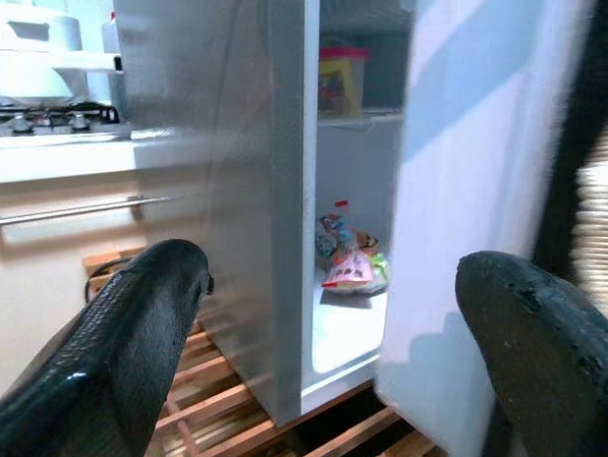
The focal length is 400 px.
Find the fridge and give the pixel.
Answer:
(231,169)

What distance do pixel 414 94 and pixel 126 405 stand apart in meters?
0.192

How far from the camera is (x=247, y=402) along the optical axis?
364 mm

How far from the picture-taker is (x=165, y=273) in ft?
0.262

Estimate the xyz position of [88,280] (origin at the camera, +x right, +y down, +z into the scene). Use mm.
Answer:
(-321, 77, 588)

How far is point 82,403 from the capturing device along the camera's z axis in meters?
0.055

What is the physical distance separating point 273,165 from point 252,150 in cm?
2.4

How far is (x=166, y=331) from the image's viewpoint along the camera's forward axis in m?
0.077

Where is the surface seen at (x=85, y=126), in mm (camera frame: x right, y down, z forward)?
(-352, -165, 634)

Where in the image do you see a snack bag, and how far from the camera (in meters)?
(350, 264), 0.461 meters

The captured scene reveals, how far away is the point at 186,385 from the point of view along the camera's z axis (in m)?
0.384

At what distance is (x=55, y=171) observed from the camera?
1.813 feet

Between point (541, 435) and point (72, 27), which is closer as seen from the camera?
point (541, 435)

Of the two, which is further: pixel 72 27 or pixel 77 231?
pixel 72 27

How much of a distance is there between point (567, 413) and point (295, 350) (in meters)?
0.239

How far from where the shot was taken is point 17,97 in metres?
0.774

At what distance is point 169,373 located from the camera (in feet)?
0.267

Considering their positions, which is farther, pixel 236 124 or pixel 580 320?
pixel 236 124

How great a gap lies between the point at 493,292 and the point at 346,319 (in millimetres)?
341
